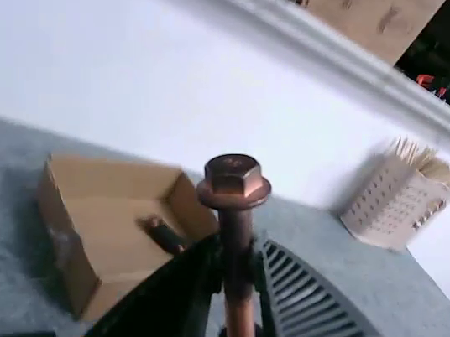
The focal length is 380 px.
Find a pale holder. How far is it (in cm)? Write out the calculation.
Position in the image: (395, 196)
Edge pixels: (368, 243), (422, 175)
Span in pixels = sqrt((422 - 368)^2 + (243 - 175)^2) = 87 px
True span: about 16.1 cm
Depth = focal length * true span / span in pixels = 380 * 16.1 / 87 = 70.3 cm
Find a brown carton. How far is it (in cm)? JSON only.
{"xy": [367, 7], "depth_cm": 46.7}
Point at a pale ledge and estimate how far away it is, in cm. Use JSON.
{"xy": [333, 49], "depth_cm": 49.4}
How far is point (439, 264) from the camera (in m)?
0.929
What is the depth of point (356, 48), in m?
0.496
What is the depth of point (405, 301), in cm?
61.0
